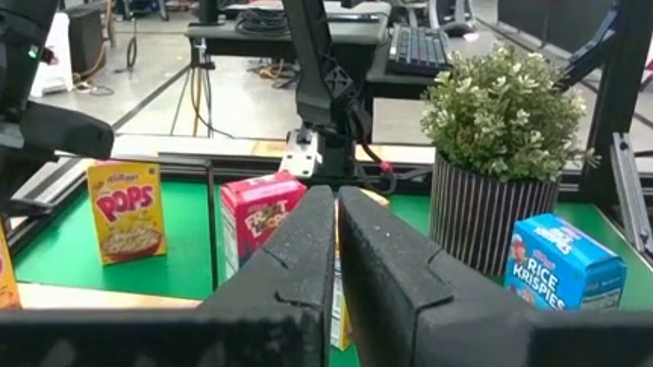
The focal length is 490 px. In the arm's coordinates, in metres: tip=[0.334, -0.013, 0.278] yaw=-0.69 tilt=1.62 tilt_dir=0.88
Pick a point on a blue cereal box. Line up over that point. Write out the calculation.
Blue cereal box: at (564, 270)
Spot straight below the gripper: below the image
Offset right in the image ≈ 0.194 m
Offset up in the image ≈ 0.213 m
Image right, in the arm's axes = (cos(yaw), sin(yaw)) = (cos(-0.69), sin(-0.69)) = (0.771, -0.637)
Image up, in the arm's axes = (-sin(yaw), cos(yaw)) = (0.637, 0.771)
Move = offset right × image right + offset up × image up = 0.194 × (0.771, -0.637) + 0.213 × (0.637, 0.771) = (0.285, 0.041) m
New position = tip + move = (0.334, -0.013) + (0.285, 0.041) = (0.619, 0.028) m
Distance to move = √(0.285² + 0.041²) = 0.288 m
Lined up to begin with (within 0.02 m)? 0.288 ≥ 0.02, so no
